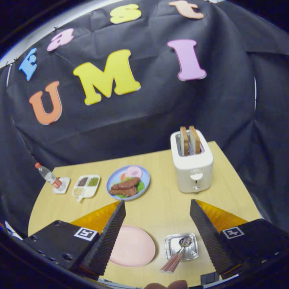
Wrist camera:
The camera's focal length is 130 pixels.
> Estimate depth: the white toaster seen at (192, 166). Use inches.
It's roughly 13.0 in from the lens.
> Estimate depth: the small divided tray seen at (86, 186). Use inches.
It's roughly 21.6 in from the lens.
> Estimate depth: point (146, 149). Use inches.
It's roughly 33.0 in from the lens.
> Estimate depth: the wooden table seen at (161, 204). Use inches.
It's roughly 16.0 in from the lens.
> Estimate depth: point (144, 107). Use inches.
It's roughly 27.5 in from the lens.
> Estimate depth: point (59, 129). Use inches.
It's roughly 29.7 in from the lens.
